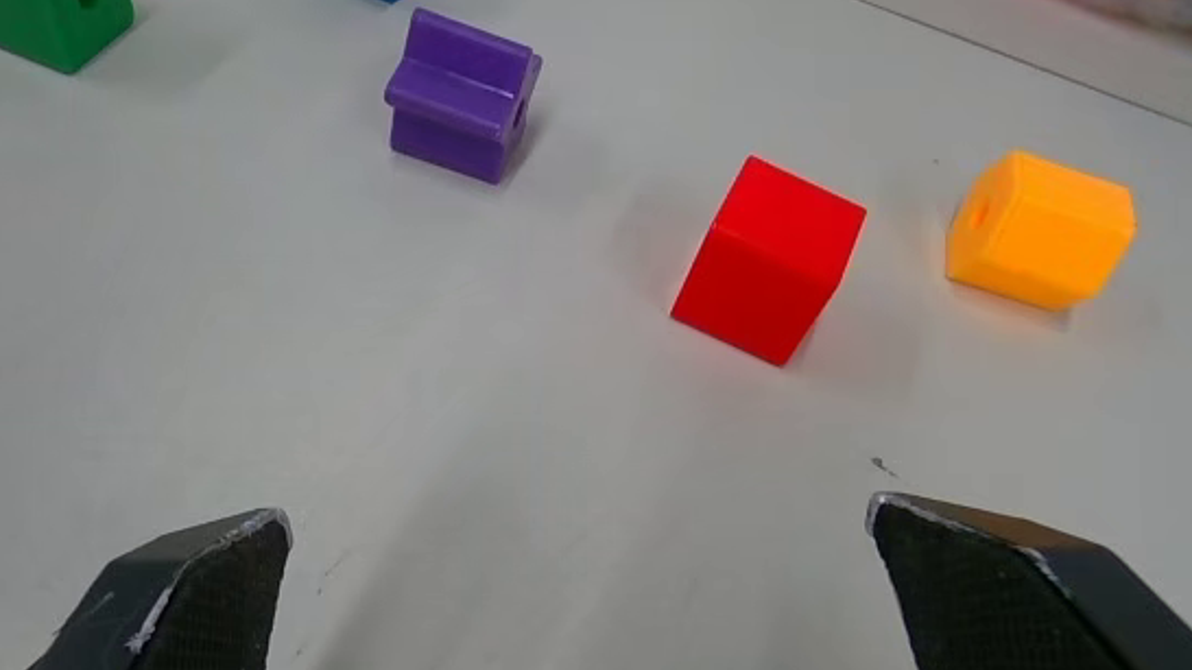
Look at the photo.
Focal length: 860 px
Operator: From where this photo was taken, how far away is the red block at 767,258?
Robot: Approx. 183 mm.
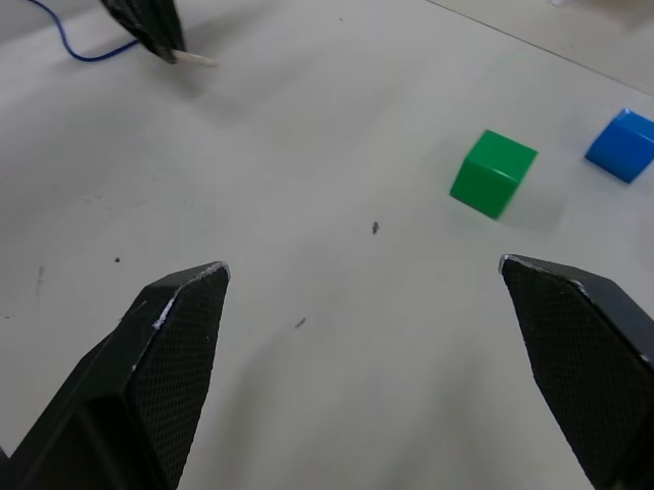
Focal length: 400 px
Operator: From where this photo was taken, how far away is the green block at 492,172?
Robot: Approx. 199 mm.
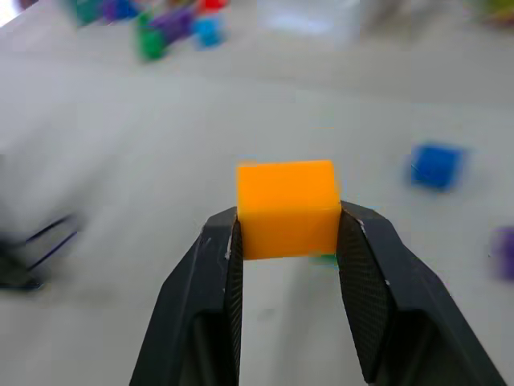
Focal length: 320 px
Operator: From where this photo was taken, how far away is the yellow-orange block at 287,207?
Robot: Approx. 87 mm.
